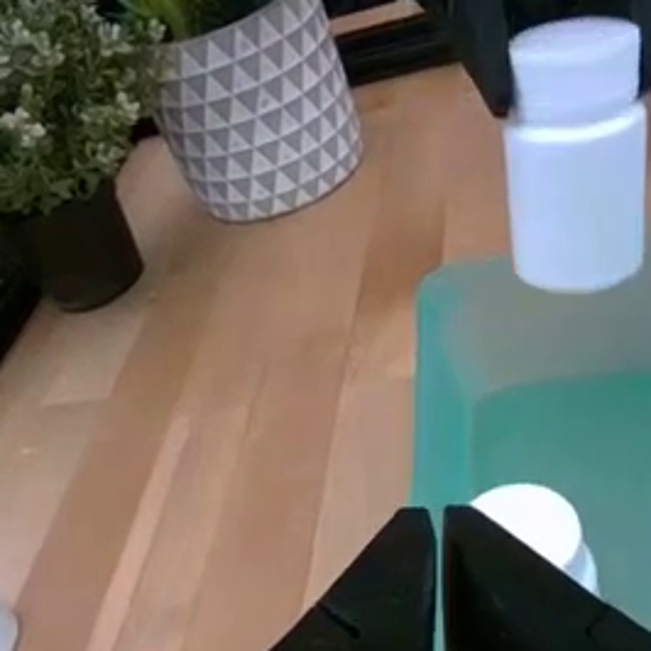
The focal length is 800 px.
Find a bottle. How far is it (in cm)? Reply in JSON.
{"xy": [576, 133], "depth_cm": 21.8}
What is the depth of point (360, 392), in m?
0.39
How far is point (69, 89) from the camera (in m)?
0.42
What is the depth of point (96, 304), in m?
0.53
